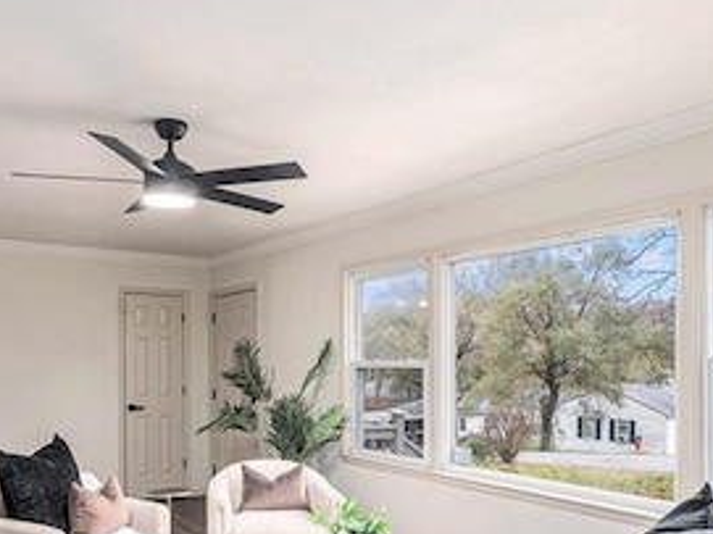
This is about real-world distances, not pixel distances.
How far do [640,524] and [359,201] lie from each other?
2441 mm

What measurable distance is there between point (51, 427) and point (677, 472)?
4837mm

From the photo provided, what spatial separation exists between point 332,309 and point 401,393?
33.7 inches

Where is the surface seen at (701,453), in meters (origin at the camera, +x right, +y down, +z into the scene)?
(1.44, 0.81, 3.09)

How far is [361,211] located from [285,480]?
1.85 metres

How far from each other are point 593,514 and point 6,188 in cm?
360

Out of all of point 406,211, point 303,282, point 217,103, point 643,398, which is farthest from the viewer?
point 303,282

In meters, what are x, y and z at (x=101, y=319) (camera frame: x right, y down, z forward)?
(-2.30, 0.49, 6.19)

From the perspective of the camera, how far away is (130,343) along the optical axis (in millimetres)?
6401

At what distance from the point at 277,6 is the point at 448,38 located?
0.58m

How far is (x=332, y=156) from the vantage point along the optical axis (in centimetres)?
364

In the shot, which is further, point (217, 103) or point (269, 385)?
point (269, 385)

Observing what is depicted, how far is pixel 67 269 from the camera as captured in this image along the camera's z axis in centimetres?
608

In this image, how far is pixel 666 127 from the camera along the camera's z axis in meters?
3.30

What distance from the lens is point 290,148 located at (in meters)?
3.48

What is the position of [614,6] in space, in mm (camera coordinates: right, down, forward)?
(733, -735, 2305)

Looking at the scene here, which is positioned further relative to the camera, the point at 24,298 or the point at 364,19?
the point at 24,298

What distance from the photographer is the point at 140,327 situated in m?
6.49

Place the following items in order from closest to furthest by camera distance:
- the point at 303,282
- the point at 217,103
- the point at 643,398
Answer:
the point at 217,103 < the point at 643,398 < the point at 303,282

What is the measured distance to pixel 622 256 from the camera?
3622mm

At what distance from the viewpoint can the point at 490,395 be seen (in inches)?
164

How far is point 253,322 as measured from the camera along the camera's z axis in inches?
244

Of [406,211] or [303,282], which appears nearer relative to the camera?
[406,211]
